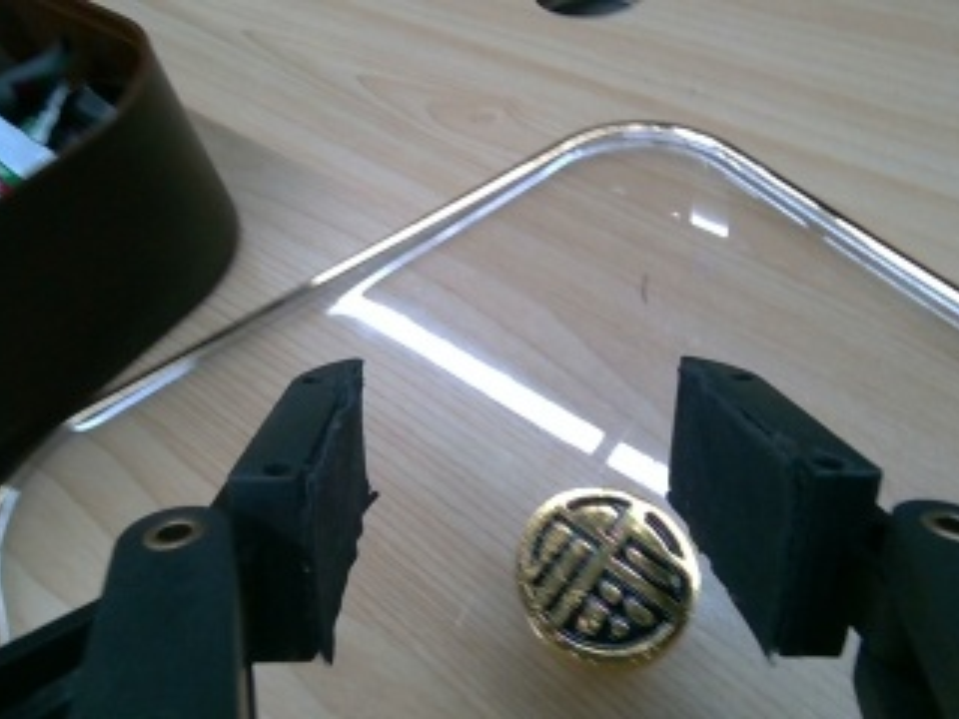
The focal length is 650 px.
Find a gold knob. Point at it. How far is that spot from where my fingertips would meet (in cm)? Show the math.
Where the fingertips would meet: pixel (514, 409), depth: about 11.2 cm
Gold knob: pixel (606, 576), depth: about 14.5 cm
Ahead = object depth - fingertip depth = 14.5 - 11.2 = 3.3 cm
Right of the fingertips: about 2.3 cm
Down from the fingertips: about 4.0 cm
Distance = sqrt(ahead^2 + right^2 + down^2) = sqrt(3.3^2 + 2.3^2 + 4.0^2) = 5.7 cm
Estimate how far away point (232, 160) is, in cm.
24.9
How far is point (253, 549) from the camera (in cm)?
7.0
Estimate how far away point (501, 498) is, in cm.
16.0
